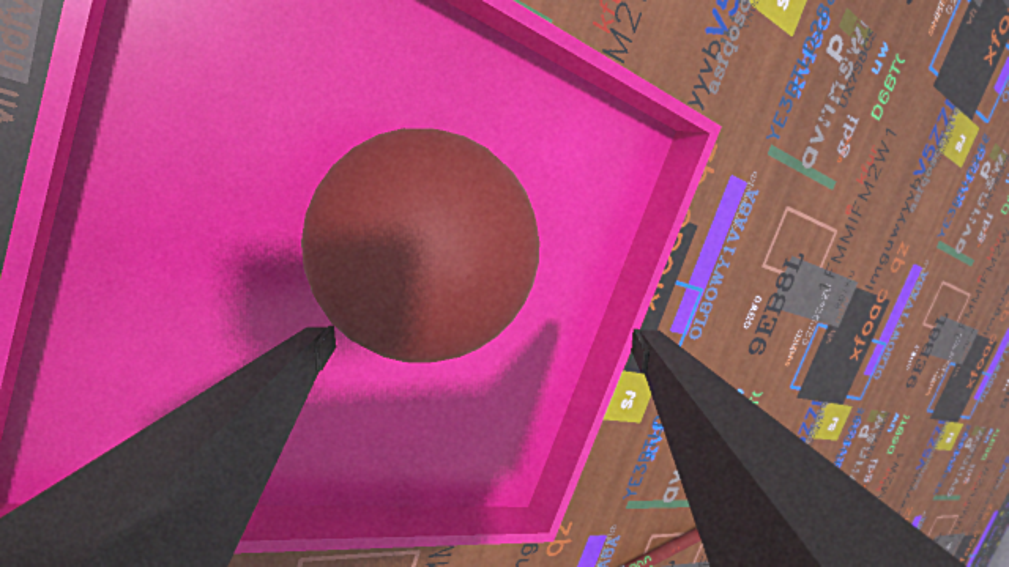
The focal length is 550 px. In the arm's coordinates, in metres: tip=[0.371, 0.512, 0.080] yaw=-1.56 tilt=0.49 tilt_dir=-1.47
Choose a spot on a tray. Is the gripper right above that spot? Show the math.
Tray: at (215, 276)
Going straight down, the gripper lands at: (442, 302)
Error right in the picture ~ -0.067 m
Error up in the picture ~ 0.014 m
Picture right, in the arm's axes = (cos(yaw), sin(yaw)) = (cos(-1.56), sin(-1.56)) = (0.011, -1.000)
Picture up, in the arm's axes = (-sin(yaw), cos(yaw)) = (1.000, 0.011)
Move = error right * picture right + error up * picture up = -0.067 * (0.011, -1.000) + 0.014 * (1.000, 0.011) = (0.013, 0.067) m
Target = tip + move = (0.371, 0.512) + (0.013, 0.067) = (0.384, 0.579) m
Length of the move = sqrt(0.013**2 + 0.067**2) = 0.068 m
Lined up (within 0.02 m)? 0.068 >= 0.02, so no
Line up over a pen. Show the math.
Pen: at (666, 550)
Going straight down, the gripper lands at: (442, 302)
Error right in the picture ~ 0.138 m
Error up in the picture ~ -0.181 m
Picture right, in the arm's axes = (cos(yaw), sin(yaw)) = (cos(-1.56), sin(-1.56)) = (0.011, -1.000)
Picture up, in the arm's axes = (-sin(yaw), cos(yaw)) = (1.000, 0.011)
Move = error right * picture right + error up * picture up = 0.138 * (0.011, -1.000) + (-0.181) * (1.000, 0.011) = (-0.179, -0.140) m
Target = tip + move = (0.371, 0.512) + (-0.179, -0.140) = (0.192, 0.372) m
Length of the move = sqrt((-0.179)**2 + (-0.140)**2) = 0.227 m
Lined up before the move (within 0.02 m)? 0.227 >= 0.02, so no
